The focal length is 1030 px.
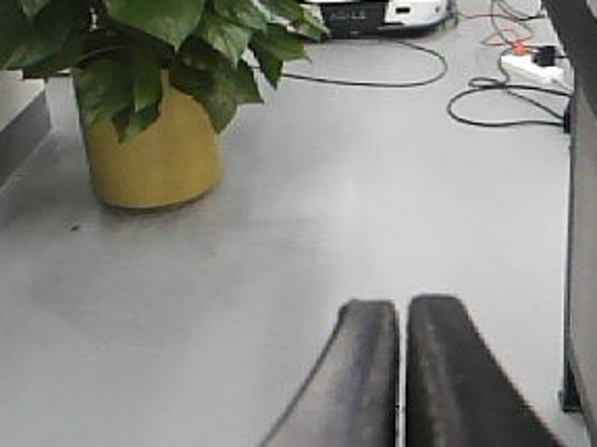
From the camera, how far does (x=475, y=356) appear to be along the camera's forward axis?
0.336 ft

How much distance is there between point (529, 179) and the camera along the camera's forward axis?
2.373m

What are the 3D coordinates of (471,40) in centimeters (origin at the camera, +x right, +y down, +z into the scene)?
(56.2, -59.9, 330.4)

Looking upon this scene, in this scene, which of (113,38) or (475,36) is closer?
(113,38)

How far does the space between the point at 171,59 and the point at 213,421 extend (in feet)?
2.593

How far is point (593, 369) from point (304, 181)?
45.69 inches

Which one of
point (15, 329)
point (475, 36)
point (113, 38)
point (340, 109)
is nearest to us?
point (15, 329)

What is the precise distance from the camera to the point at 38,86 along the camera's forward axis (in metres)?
2.717

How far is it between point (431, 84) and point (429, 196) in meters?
0.738

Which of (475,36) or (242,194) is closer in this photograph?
(242,194)

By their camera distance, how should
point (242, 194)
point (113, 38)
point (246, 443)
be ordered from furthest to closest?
point (242, 194)
point (113, 38)
point (246, 443)

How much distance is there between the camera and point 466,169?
2436mm

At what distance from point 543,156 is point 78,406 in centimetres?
128.4

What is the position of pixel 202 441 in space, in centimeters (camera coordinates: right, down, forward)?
(-14.3, 32.9, 163.2)

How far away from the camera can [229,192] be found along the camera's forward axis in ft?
7.841

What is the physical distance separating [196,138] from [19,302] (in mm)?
507

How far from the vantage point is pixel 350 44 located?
331.0 centimetres

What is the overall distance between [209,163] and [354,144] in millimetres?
441

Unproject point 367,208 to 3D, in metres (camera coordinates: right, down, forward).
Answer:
(0.150, -0.032, 2.278)

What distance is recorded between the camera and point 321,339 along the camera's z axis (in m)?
1.845

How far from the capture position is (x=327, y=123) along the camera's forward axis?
2725 mm

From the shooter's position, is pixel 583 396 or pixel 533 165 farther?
pixel 533 165

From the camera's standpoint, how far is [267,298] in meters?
1.974
